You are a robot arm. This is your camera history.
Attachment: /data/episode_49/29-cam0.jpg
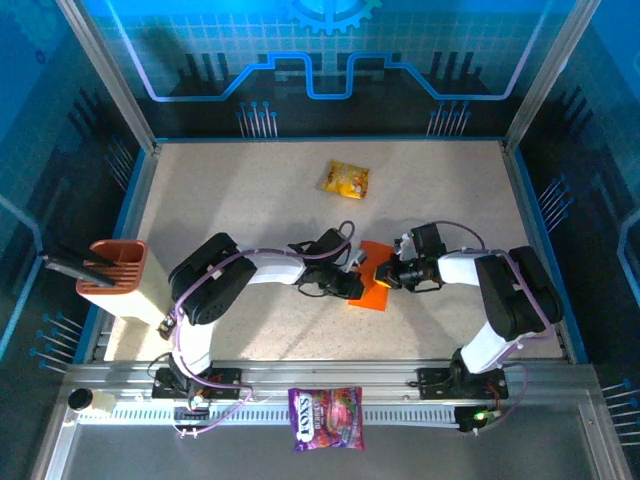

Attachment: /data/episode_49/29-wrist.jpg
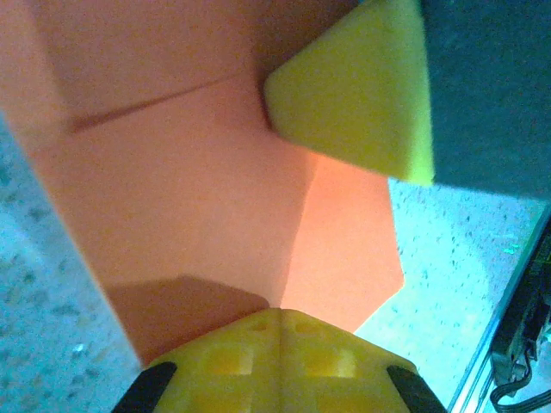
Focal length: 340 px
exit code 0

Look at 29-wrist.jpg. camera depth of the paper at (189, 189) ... 7.2cm
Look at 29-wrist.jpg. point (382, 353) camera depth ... 6.7cm
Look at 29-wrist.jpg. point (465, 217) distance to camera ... 17.3cm
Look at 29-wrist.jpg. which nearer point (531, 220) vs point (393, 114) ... Point (393, 114)
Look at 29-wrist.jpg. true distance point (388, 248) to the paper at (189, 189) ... 8.7cm
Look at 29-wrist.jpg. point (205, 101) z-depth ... 7.2cm
